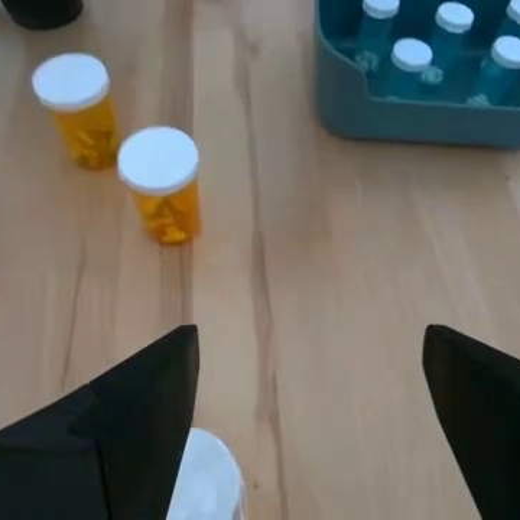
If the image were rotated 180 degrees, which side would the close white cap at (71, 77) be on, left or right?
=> right
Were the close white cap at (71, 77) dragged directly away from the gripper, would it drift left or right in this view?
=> left
